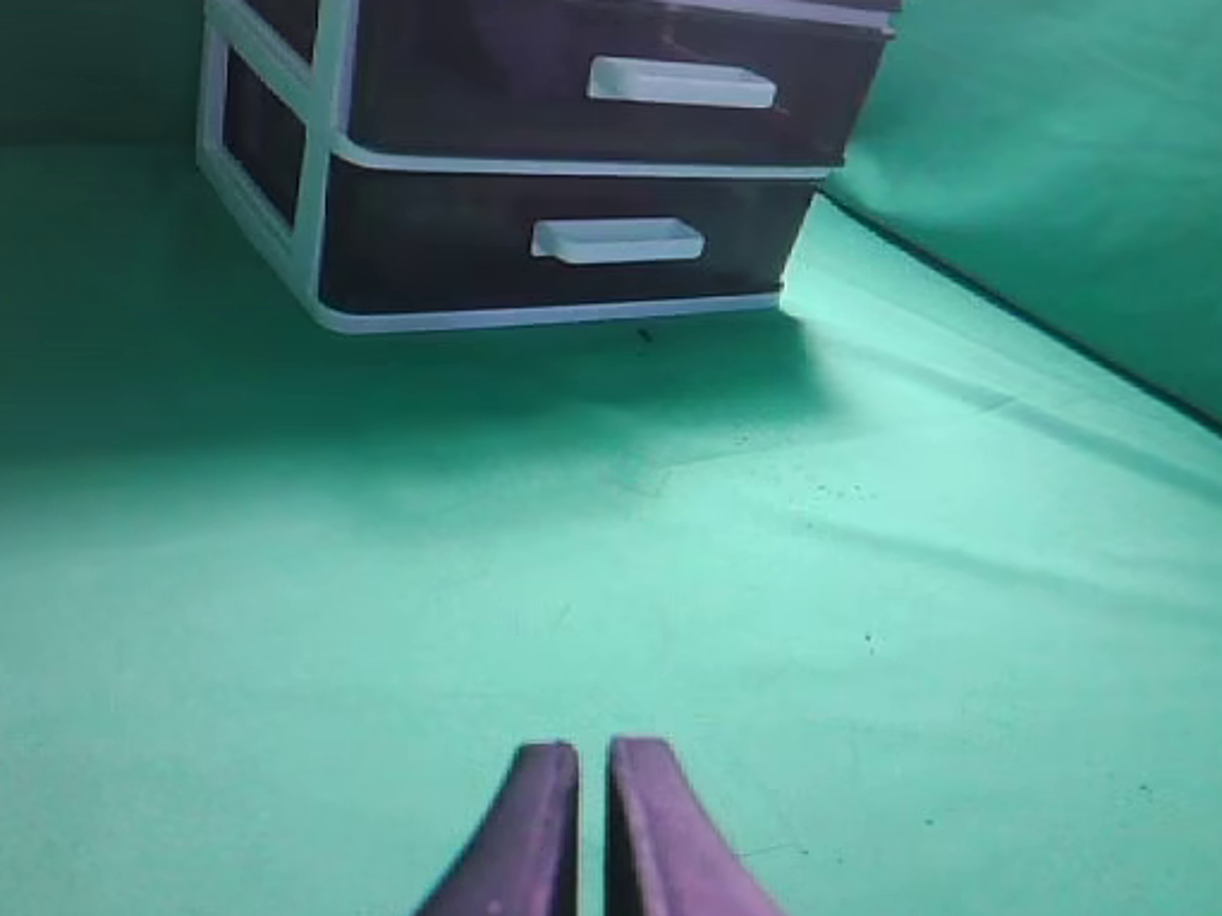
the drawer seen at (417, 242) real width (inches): 3
